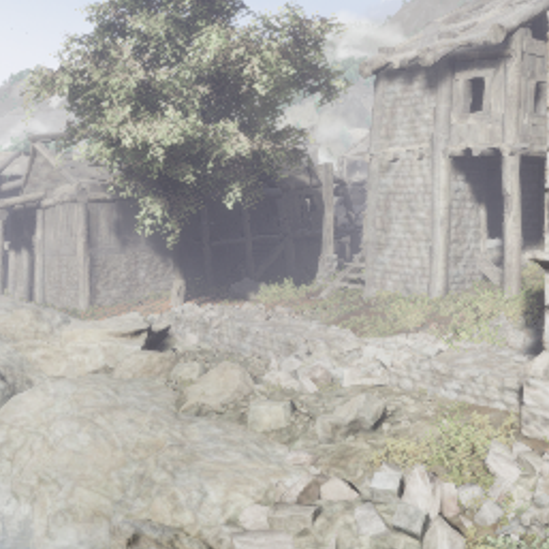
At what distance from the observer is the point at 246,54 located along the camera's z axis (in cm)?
2128

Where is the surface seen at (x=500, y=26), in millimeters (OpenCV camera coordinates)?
(5977, -6596, 17604)

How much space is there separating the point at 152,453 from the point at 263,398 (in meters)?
2.73

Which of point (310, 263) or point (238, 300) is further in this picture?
point (310, 263)

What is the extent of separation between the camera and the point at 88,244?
30.2m

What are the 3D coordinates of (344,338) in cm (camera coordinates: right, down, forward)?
(174, 151, 1727)

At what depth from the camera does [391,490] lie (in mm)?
9838

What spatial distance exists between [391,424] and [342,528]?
298 centimetres

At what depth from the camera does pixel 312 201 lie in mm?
38531

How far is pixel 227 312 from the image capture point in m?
20.9

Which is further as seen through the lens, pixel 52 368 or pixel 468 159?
pixel 468 159

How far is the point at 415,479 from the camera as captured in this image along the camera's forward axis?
31.7ft

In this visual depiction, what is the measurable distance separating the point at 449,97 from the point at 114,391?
1257 centimetres

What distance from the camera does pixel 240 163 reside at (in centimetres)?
2387

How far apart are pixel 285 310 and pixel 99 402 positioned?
8.49m

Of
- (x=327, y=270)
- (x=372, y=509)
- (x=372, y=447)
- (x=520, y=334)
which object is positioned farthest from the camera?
(x=327, y=270)

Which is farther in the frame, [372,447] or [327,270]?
[327,270]

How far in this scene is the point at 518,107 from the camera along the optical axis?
18334 millimetres

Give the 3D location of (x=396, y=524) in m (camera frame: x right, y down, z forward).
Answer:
(1.57, 3.18, 9.24)

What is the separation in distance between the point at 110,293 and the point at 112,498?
2012 cm

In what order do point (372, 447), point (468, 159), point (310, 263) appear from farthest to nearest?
point (310, 263) > point (468, 159) > point (372, 447)

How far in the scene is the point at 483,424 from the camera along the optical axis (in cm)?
1136

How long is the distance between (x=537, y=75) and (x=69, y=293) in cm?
2189
